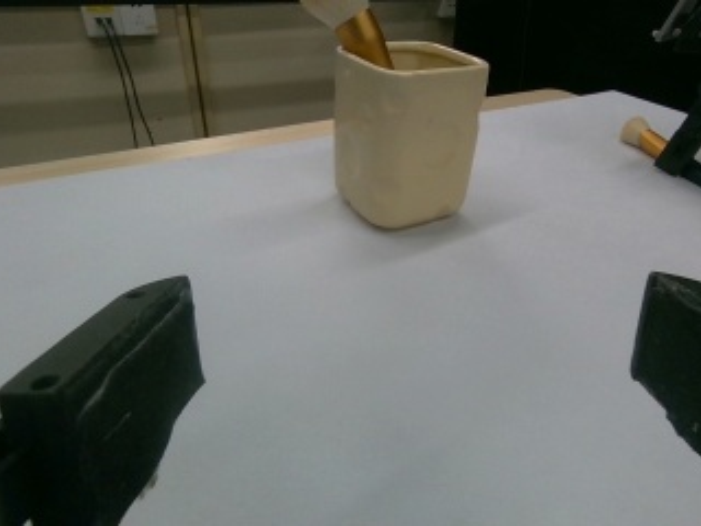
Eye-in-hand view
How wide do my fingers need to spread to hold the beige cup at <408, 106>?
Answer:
Roughly 9.5 centimeters.
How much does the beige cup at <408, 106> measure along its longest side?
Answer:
Roughly 13.4 centimeters.
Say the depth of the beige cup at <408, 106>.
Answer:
Roughly 27.9 centimeters.
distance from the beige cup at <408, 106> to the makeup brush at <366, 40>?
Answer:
Roughly 5.8 centimeters.
